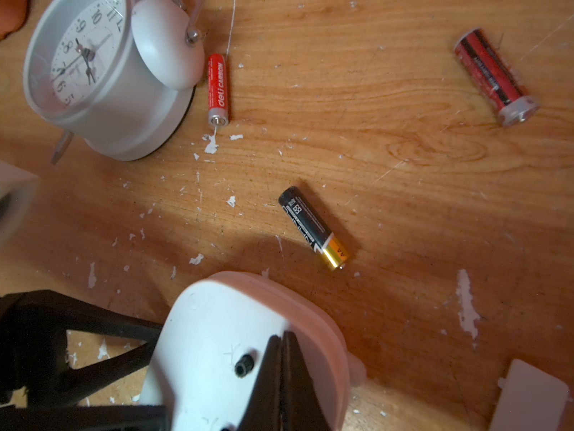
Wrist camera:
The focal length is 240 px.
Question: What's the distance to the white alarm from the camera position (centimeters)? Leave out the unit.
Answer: 14.2

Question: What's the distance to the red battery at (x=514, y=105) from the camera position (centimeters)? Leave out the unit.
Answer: 10.9

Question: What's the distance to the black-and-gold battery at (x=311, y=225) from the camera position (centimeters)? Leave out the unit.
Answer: 12.9

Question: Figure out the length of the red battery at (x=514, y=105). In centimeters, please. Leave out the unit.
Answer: 4.8

